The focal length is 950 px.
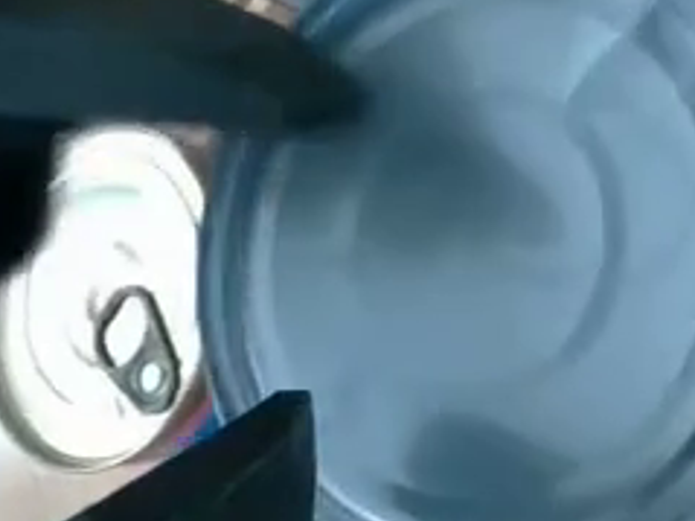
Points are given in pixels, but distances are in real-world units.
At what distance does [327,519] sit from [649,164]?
6.2 centimetres

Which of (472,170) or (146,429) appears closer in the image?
(472,170)

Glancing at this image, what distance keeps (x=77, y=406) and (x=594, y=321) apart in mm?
162

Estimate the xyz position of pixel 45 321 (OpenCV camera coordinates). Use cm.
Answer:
(-7.4, 1.5, 24.7)

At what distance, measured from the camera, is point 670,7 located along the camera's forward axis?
0.358 ft

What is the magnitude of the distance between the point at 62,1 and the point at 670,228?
7.4cm

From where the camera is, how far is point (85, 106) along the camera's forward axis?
10.9 centimetres

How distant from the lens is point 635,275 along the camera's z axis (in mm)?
108

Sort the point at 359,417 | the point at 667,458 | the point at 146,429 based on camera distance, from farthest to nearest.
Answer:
1. the point at 146,429
2. the point at 359,417
3. the point at 667,458

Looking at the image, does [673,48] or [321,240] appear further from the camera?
[321,240]

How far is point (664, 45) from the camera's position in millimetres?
109

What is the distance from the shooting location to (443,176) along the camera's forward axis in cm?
12.2

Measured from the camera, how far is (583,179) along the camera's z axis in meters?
0.113

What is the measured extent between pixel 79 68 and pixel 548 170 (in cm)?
5.5

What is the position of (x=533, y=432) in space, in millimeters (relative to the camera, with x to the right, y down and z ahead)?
(23, 21, 114)

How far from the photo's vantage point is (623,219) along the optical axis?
11.0 centimetres

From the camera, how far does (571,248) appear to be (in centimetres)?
11.3
